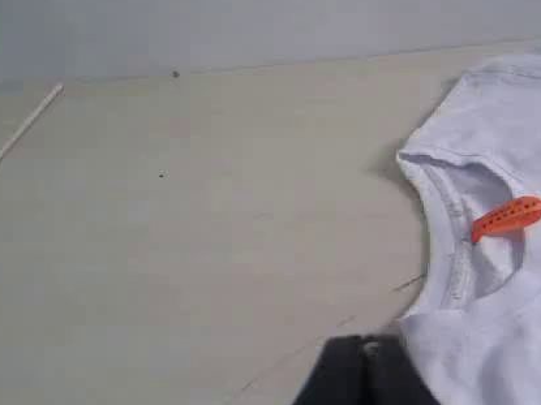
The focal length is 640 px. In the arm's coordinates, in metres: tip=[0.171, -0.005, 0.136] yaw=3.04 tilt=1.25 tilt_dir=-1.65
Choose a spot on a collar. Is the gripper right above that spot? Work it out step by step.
Collar: pixel (488, 255)
Going straight down, the gripper lands: below the image
Offset right in the image ≈ 0.067 m
Offset up in the image ≈ 0.213 m
Image right, in the arm's axes = (cos(yaw), sin(yaw)) = (cos(3.04), sin(3.04)) = (-0.995, 0.101)
Image up, in the arm's axes = (-sin(yaw), cos(yaw)) = (-0.101, -0.995)
Move = offset right · image right + offset up · image up = 0.067 · (-0.995, 0.101) + 0.213 · (-0.101, -0.995) = (-0.088, -0.205) m
Target = tip + move = (0.171, -0.005) + (-0.088, -0.205) = (0.083, -0.210) m
Length of the move = √((-0.088)² + (-0.205)²) = 0.223 m
Lined up (within 0.02 m)? 0.223 ≥ 0.02, so no
